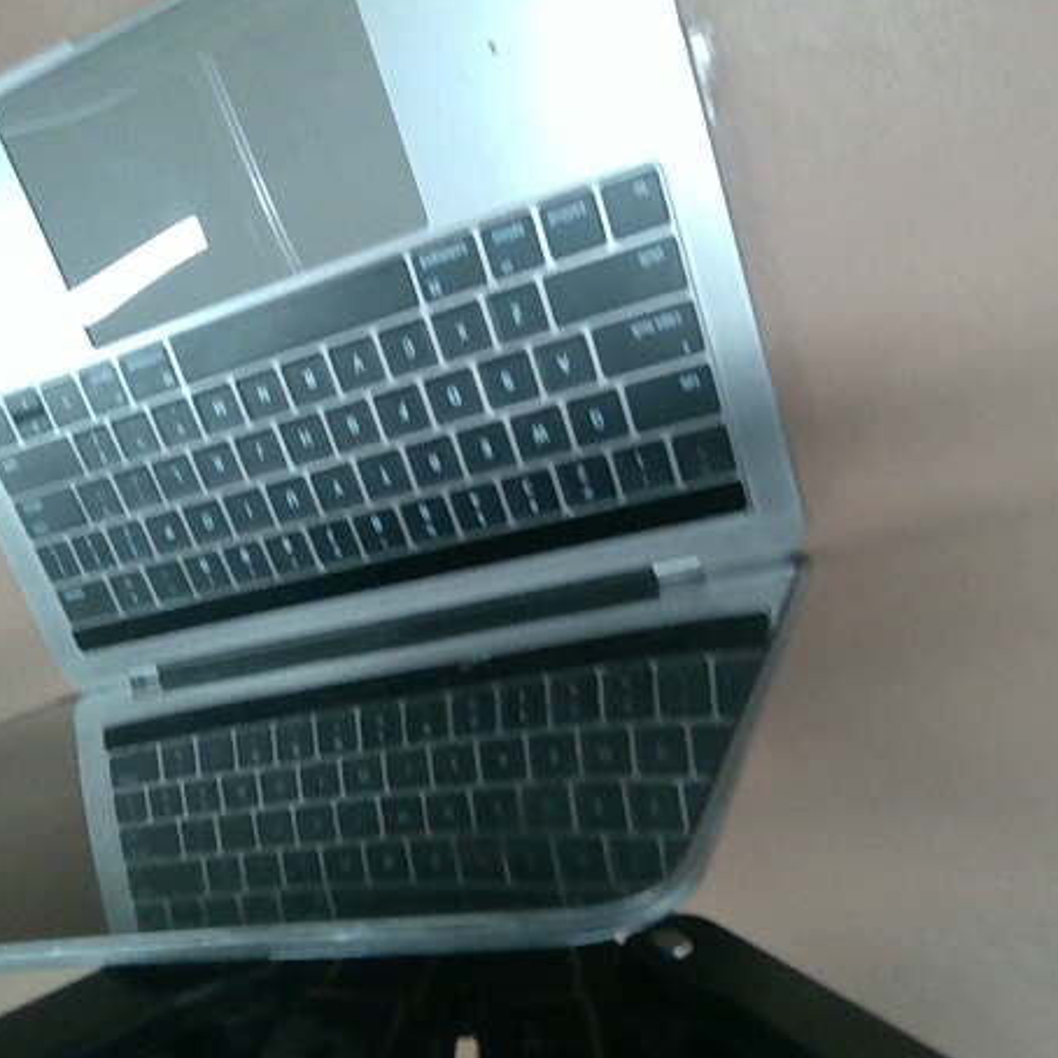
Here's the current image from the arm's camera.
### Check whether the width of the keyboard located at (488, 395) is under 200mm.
yes

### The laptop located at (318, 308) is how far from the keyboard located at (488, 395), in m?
Roughly 0.062m.

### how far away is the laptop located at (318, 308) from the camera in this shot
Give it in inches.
11.3in, roughly.

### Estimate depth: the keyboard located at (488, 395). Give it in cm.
Roughly 28.1cm.

